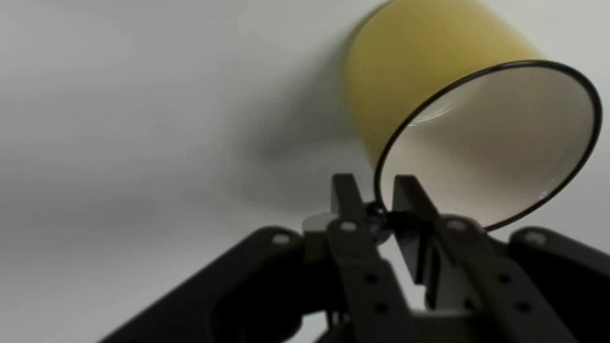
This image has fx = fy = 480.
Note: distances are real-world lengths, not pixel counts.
How far is the spot at pixel x=337, y=45 from the spot at pixel x=221, y=244? No need to be exact. 17cm
Looking at this photo, is the spot at pixel x=601, y=244 farther from the camera than the spot at pixel x=64, y=195? (yes/no) yes
Estimate the real-world distance between the spot at pixel x=325, y=90 and the spot at pixel x=352, y=222. No need to be exact. 15cm
Any idea how far the spot at pixel x=286, y=106 is from the spot at pixel x=601, y=244? No need to be exact. 32cm
What's the depth to the spot at pixel x=221, y=244? No need to be exact. 34cm
What distance separates the spot at pixel x=337, y=45 from the camera? No need to be exact. 25cm
What's the distance from my viewpoint to the spot at pixel x=286, y=106? No need to be exact. 27cm
What's the range from the camera to the spot at pixel x=352, y=222? No need to be exact. 13cm
